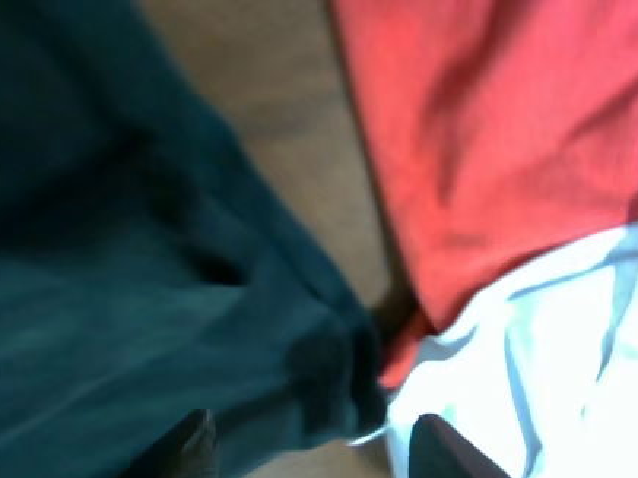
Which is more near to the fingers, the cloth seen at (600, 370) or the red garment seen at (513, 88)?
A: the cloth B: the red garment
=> B: the red garment
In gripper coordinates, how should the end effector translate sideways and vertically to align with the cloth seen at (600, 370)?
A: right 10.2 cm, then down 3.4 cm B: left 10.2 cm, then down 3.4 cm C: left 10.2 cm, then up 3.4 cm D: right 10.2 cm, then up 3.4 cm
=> A: right 10.2 cm, then down 3.4 cm
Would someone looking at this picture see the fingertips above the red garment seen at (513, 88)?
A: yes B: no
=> B: no
